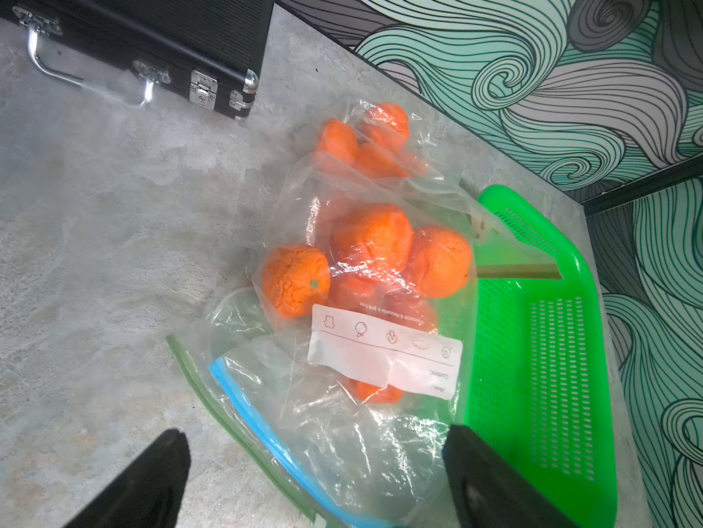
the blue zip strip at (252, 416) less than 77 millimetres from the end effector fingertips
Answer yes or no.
no
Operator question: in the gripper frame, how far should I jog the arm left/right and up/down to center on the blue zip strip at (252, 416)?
52 millimetres left, 121 millimetres down
